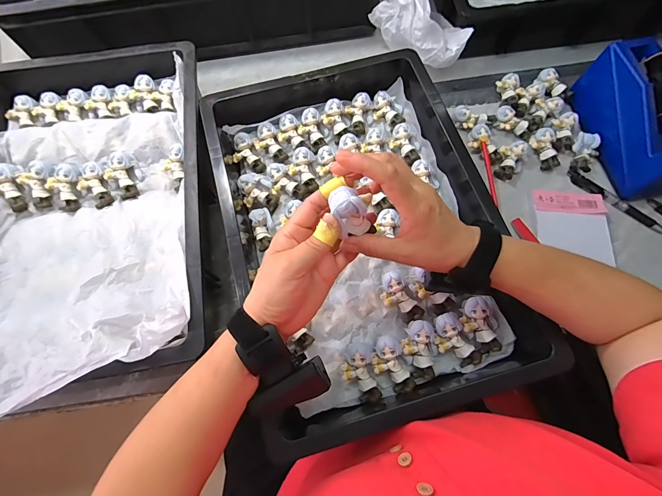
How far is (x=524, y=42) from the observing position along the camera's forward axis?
21.16 inches

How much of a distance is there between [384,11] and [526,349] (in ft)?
1.727

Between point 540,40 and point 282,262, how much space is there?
0.591 metres

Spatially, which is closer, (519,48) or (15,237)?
(15,237)

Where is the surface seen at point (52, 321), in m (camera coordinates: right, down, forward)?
(-0.315, 0.083, 0.369)

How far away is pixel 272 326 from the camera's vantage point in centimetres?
26.0

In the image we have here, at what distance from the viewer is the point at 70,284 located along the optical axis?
405 mm

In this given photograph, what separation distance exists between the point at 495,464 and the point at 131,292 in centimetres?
40.0

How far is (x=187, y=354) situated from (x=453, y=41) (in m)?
0.567

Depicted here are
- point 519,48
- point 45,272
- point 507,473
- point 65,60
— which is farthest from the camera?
point 519,48

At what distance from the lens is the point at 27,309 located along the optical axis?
387 millimetres

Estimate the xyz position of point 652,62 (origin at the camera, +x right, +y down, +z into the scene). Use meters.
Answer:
(0.398, -0.229, 0.404)

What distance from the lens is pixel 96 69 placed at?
1.550 ft

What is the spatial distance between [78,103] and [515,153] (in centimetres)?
64.5

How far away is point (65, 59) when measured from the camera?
46.0cm

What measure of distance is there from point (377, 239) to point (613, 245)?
1.163 ft

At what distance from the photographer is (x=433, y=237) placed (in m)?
0.272

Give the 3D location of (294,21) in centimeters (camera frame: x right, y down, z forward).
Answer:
(-6.2, -38.2, 55.1)

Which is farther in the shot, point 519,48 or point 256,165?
point 519,48

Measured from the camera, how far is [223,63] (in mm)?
581

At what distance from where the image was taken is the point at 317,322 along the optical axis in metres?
0.398

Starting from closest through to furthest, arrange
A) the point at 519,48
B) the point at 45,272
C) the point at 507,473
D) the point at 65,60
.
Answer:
1. the point at 507,473
2. the point at 45,272
3. the point at 65,60
4. the point at 519,48

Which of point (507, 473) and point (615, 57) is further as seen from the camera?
point (615, 57)
